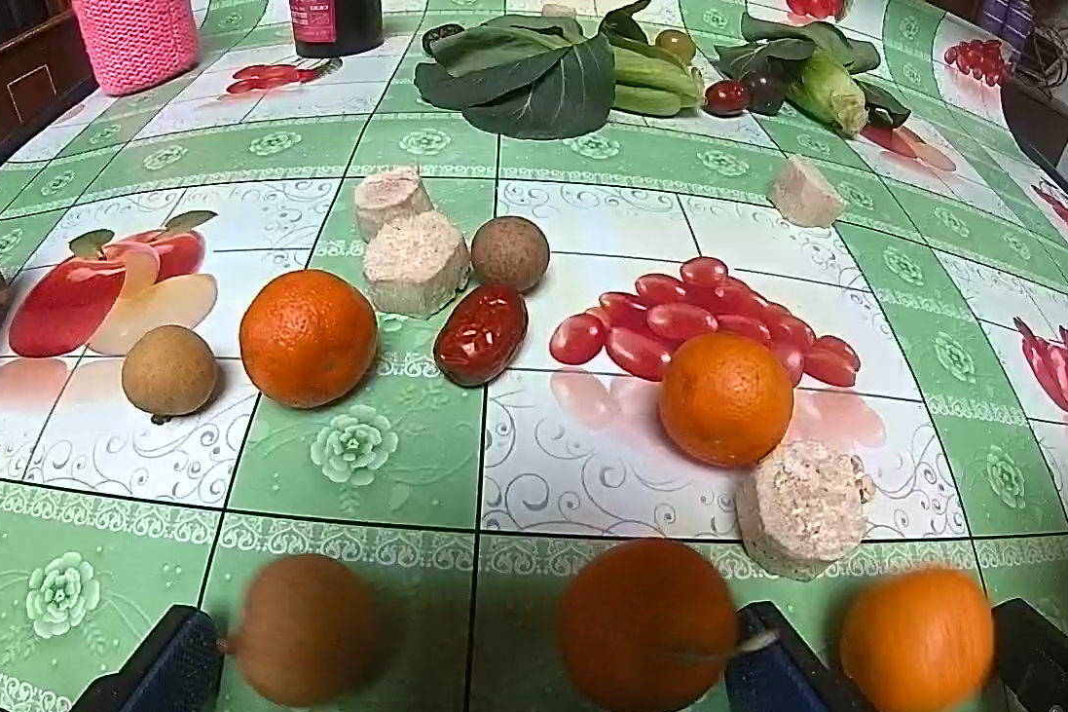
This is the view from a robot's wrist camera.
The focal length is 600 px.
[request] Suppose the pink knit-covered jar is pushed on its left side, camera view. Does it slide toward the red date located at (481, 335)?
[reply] yes
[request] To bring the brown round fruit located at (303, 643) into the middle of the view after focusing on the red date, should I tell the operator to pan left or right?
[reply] left
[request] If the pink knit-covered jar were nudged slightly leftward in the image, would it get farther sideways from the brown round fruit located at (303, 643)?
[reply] yes
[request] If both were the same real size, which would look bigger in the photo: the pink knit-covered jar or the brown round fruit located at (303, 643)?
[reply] the brown round fruit
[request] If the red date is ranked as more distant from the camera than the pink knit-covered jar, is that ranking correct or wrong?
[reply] wrong
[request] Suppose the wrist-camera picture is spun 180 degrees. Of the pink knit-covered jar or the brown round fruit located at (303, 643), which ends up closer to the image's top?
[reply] the brown round fruit
